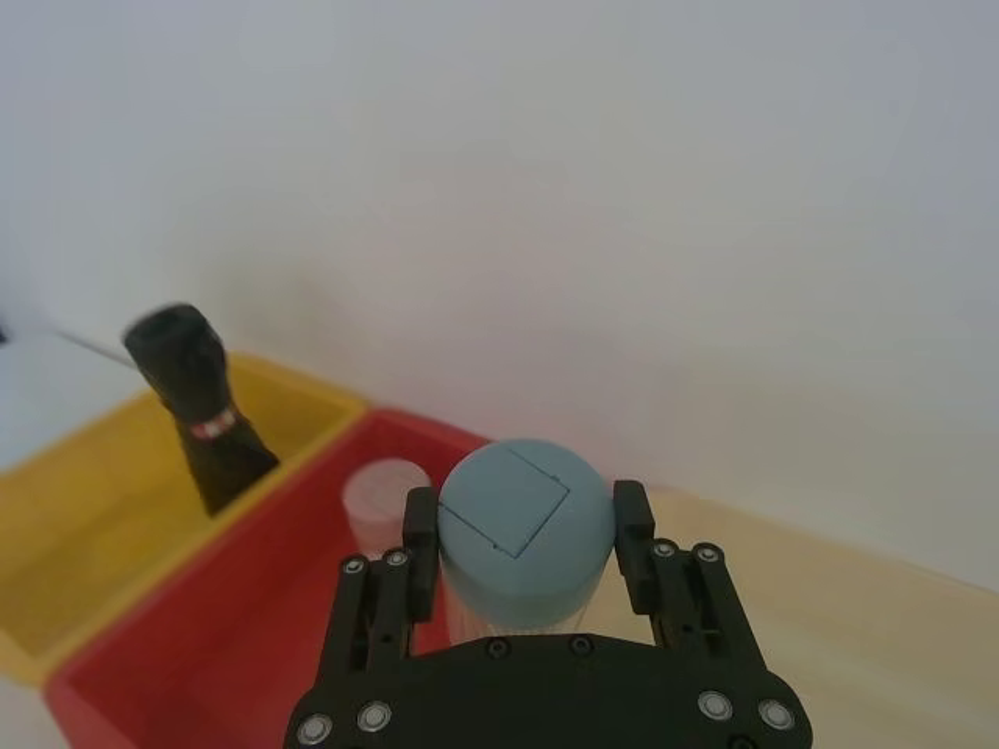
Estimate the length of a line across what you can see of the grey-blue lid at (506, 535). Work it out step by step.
Real size ≈ 4.6 cm
Edges: (439, 535), (614, 535)
Size in pixels = 614 - 439 = 175 px
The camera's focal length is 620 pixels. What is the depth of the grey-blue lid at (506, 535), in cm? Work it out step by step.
Depth = focal length · real size / size in pixels = 620 · 4.6 / 175 = 16.3 cm
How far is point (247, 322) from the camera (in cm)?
49.0
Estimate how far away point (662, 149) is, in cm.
25.8
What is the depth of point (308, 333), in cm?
45.5
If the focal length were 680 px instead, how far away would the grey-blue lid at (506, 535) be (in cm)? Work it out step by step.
Depth = focal length · real size / size in pixels = 680 · 4.6 / 175 = 17.9 cm
